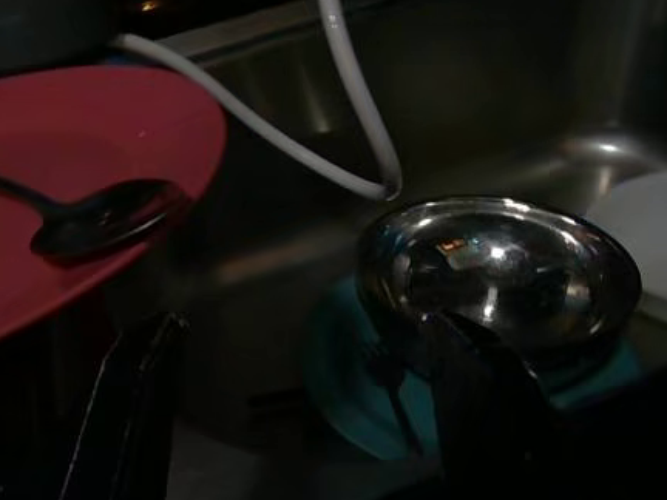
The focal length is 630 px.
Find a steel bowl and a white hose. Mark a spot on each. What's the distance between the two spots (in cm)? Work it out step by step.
Steel bowl: at (528, 270), depth ≈ 41.4 cm
White hose: at (337, 30), depth ≈ 32.2 cm
Gap in the image plane ≈ 18.6 cm
Depth gap = 41.4 - 32.2 = 9.2 cm
Straight-line distance = sqrt(gap in the image plane^2 + depth gap^2) = sqrt(18.6^2 + 9.2^2) = 20.8 cm
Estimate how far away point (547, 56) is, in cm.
50.2
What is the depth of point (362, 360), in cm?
40.8
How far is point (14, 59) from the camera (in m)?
0.369
